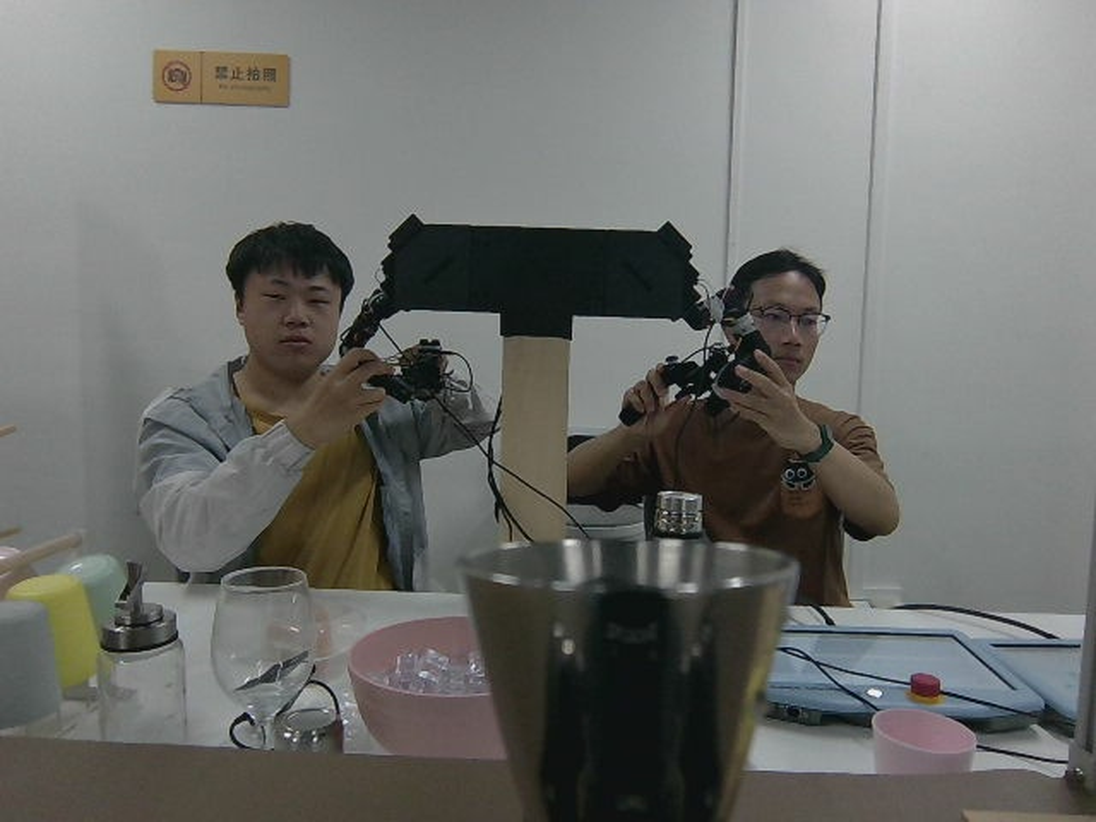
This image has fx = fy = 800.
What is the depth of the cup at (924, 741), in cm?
61.0
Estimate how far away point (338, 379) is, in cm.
108.1
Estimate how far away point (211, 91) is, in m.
2.337
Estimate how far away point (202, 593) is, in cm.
117.5
